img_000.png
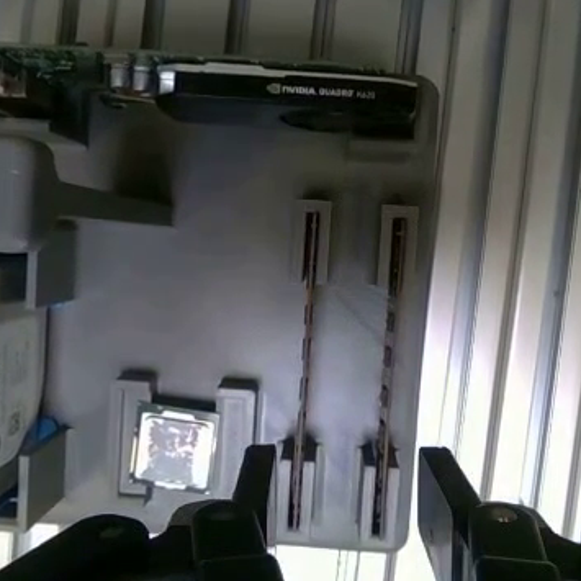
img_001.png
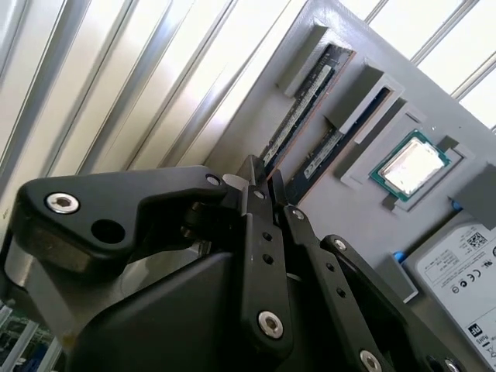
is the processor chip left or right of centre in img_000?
left
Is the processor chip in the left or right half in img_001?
right
